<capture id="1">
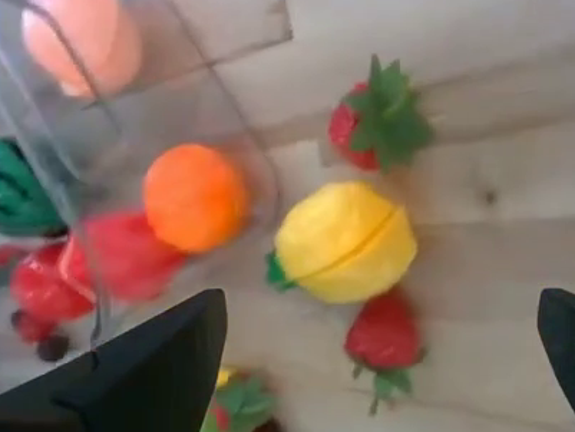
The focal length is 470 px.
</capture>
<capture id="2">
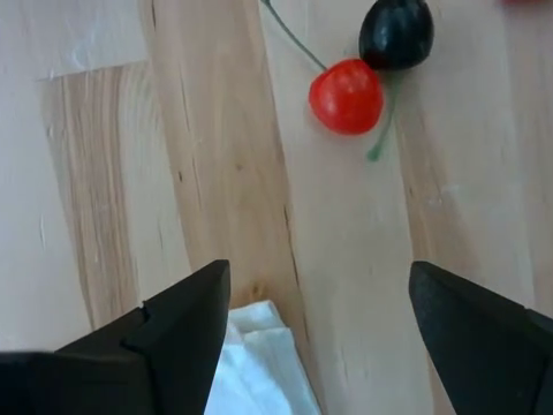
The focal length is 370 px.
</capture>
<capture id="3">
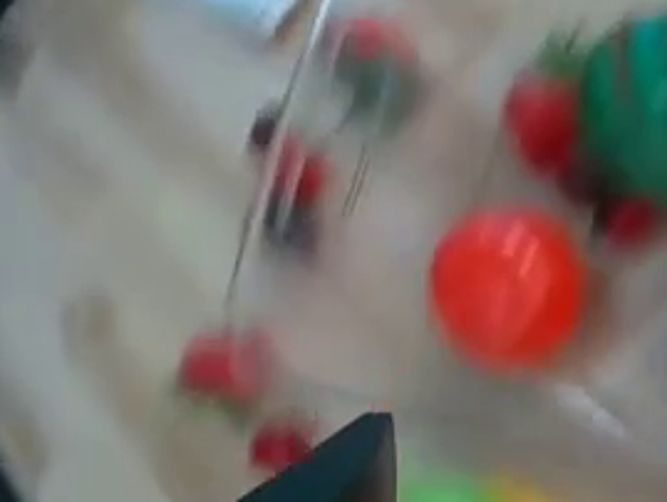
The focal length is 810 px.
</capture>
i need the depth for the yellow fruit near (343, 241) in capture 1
approximately 16.9 centimeters
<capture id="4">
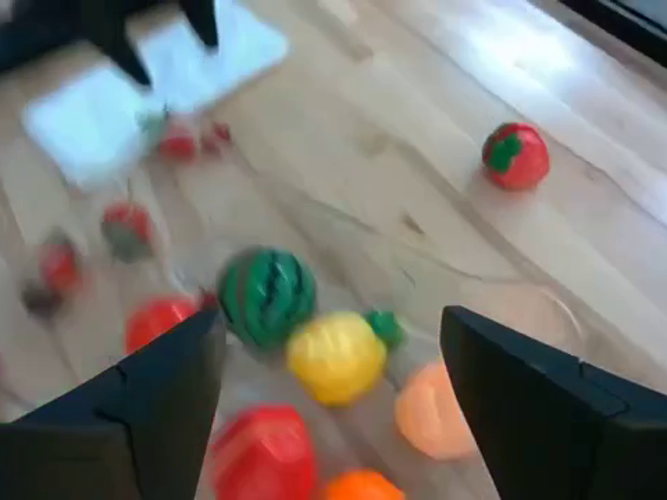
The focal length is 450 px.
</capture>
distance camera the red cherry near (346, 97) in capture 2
approximately 12.3 centimeters
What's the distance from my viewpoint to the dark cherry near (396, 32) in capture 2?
approximately 11.9 centimeters
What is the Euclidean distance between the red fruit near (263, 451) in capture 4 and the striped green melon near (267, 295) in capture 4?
approximately 8.3 centimeters
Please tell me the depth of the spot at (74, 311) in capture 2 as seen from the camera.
approximately 14.9 centimeters
